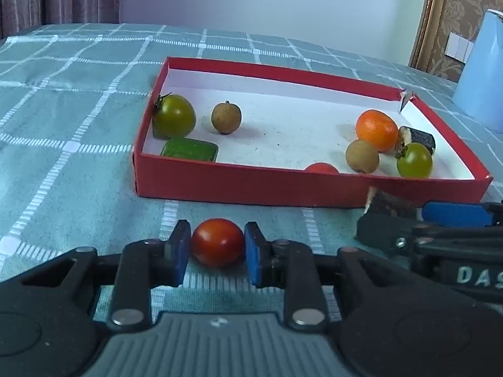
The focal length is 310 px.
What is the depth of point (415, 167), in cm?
22.9
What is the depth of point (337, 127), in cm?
30.7
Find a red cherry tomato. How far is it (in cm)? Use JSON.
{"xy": [218, 242], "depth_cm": 14.0}
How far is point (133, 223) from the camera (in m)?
0.173
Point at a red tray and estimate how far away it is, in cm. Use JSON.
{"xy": [269, 188], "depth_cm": 18.7}
